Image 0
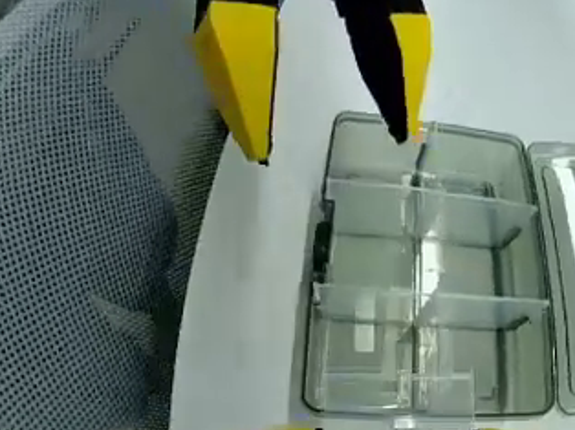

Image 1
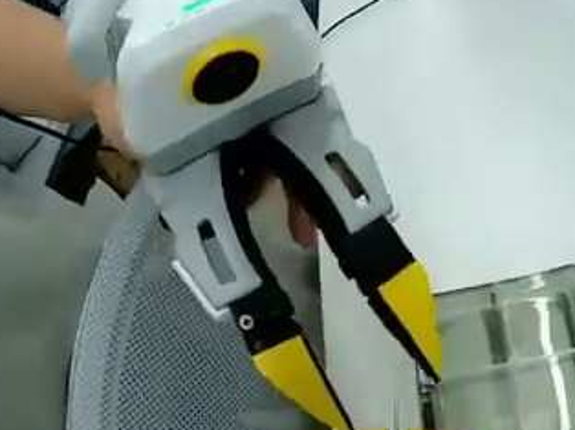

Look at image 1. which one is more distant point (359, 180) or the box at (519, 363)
The box at (519, 363).
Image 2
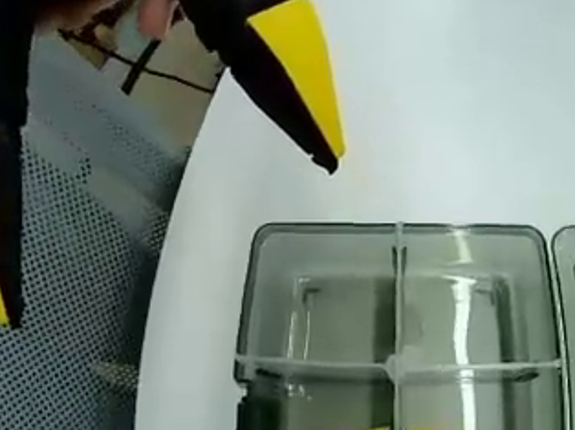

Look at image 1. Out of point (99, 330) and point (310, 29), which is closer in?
Point (310, 29).
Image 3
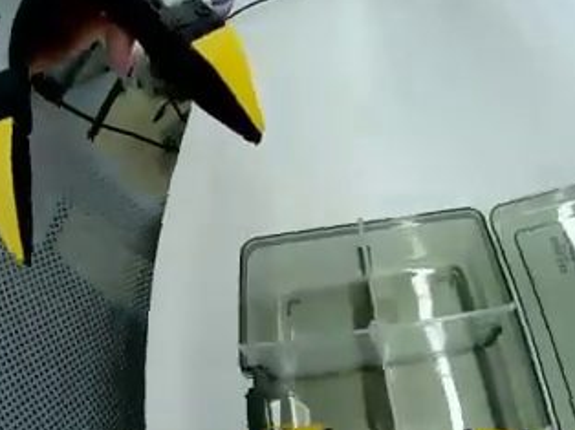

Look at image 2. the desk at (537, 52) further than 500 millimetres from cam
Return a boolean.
False
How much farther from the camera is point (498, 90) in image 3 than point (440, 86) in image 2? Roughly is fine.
51 millimetres.
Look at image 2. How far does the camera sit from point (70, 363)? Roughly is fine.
190 millimetres.
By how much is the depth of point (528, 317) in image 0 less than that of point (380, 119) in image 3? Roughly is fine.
126 millimetres.
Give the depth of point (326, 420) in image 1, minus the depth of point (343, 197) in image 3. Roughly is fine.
-118 millimetres.
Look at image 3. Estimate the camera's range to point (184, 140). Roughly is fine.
332 millimetres.
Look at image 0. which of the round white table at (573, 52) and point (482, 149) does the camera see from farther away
The round white table at (573, 52).
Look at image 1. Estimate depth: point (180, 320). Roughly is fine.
262 millimetres.
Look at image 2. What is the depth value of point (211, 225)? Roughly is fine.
226 millimetres.
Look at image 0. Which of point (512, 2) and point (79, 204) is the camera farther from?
Point (512, 2).
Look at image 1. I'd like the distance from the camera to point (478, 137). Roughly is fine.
320 millimetres.
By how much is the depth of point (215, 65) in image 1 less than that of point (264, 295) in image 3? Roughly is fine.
77 millimetres.
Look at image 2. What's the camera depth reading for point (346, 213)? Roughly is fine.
208 millimetres.
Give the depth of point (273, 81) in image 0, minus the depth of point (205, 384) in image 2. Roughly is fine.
-65 millimetres.
